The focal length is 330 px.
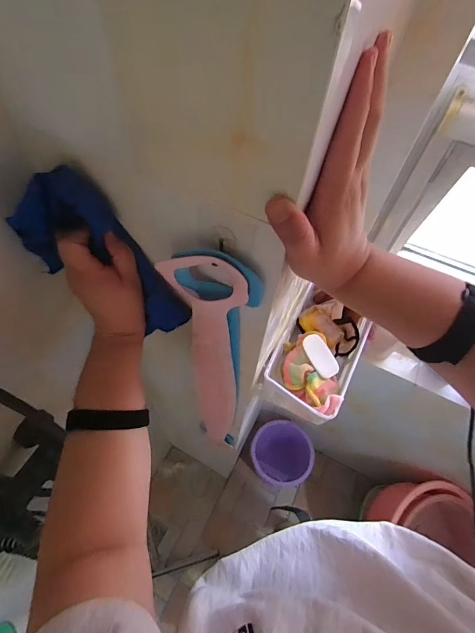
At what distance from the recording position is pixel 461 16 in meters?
0.352

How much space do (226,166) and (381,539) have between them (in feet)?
1.572

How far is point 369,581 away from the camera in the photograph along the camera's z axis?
0.328 m

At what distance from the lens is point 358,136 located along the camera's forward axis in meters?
0.230

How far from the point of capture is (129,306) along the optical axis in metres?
0.388

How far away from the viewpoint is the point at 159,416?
1658 millimetres

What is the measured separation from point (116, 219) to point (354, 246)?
0.248m

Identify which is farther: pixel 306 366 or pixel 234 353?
pixel 306 366

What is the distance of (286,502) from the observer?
59.67 inches

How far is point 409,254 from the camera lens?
1.000 metres

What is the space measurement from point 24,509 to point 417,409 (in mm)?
977

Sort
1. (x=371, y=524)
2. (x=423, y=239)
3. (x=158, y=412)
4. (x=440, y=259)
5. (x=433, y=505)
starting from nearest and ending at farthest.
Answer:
1. (x=371, y=524)
2. (x=440, y=259)
3. (x=433, y=505)
4. (x=423, y=239)
5. (x=158, y=412)

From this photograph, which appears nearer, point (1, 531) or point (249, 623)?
point (249, 623)

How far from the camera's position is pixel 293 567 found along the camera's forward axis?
407 millimetres

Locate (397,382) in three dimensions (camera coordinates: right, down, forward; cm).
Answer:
(47.6, 19.6, 98.9)

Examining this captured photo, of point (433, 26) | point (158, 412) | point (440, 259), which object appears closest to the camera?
point (433, 26)

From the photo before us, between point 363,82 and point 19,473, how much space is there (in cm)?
64.6

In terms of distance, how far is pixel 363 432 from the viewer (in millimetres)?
1245

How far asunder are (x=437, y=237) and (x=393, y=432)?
2.675 feet

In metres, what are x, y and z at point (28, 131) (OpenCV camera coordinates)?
(-0.211, -0.186, 0.335)

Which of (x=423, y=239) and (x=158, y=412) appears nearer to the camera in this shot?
(x=423, y=239)

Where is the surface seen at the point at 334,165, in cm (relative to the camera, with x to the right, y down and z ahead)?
(7.0, -10.9, 23.9)

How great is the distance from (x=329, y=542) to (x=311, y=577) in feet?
0.172
